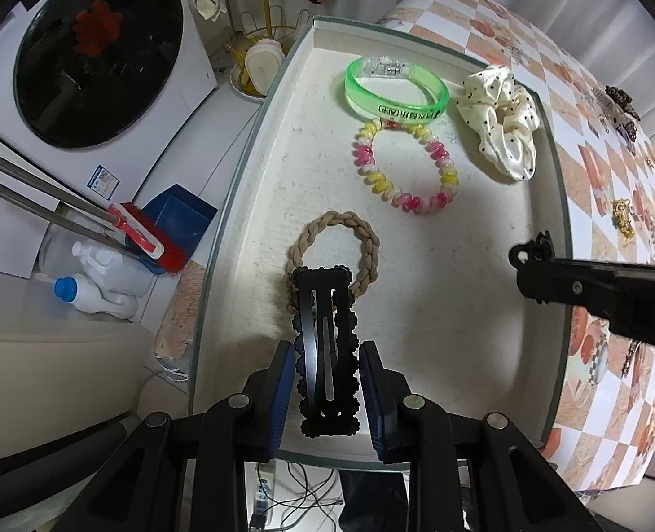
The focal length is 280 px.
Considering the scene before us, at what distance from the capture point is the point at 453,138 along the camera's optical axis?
17.3 cm

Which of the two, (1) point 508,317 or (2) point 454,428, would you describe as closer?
(2) point 454,428

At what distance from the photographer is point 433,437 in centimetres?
5.8

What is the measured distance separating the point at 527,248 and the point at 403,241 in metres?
0.072

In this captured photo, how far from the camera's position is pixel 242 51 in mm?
788

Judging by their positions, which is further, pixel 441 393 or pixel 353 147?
pixel 353 147

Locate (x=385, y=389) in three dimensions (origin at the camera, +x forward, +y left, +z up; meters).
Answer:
(0.085, -0.020, -0.041)

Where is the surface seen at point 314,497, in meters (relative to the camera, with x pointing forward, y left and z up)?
(0.595, 0.037, -0.668)

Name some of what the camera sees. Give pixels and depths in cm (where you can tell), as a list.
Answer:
- black scalloped snap hair clip (325, 344): 12.1 cm
- cream tray (468, 329): 14.9 cm
- red brush (149, 241): 53.1 cm
- washing machine (94, 57)
- braided tan hair tie (333, 249)

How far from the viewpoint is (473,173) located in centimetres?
16.9

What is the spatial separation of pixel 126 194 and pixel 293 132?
0.780m

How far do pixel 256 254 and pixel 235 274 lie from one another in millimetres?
16

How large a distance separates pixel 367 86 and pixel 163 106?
767 mm

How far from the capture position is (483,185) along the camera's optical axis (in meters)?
0.168

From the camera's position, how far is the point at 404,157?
16.6cm

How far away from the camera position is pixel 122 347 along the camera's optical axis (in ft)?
1.725

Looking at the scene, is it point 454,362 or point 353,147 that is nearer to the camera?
point 454,362

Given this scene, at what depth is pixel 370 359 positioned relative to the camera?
104mm
